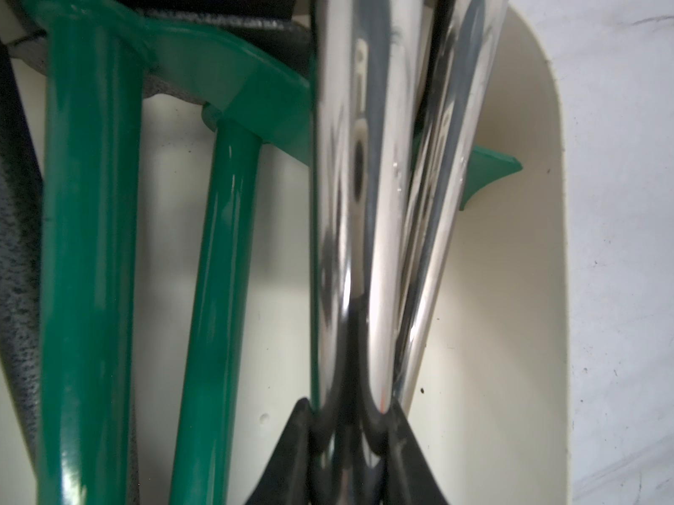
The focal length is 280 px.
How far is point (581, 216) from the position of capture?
0.202 metres

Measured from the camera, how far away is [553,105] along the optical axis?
108 millimetres

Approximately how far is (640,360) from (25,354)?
36.5 cm

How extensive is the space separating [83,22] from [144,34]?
0.61 inches

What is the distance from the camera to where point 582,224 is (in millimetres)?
202

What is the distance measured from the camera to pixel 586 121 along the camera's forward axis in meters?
0.203

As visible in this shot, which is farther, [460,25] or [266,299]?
[266,299]

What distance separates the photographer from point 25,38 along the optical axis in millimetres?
101

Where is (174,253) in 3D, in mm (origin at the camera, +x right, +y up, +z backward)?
(-86, -1, -155)

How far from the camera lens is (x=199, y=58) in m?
0.096

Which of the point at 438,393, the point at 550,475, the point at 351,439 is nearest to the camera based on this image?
the point at 351,439

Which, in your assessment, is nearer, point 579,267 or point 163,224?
point 163,224

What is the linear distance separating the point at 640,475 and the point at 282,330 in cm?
29.7

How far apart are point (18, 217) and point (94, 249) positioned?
0.135 ft

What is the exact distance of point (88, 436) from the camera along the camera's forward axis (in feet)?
0.287

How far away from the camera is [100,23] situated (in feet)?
0.285

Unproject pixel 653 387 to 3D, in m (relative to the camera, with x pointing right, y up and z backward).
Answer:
(0.249, -0.100, -0.212)
